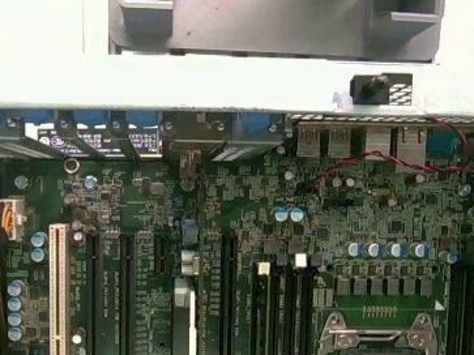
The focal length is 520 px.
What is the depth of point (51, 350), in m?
0.305
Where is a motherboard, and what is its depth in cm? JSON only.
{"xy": [341, 240], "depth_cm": 31.6}
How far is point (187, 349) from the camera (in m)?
0.248
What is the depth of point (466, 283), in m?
0.317
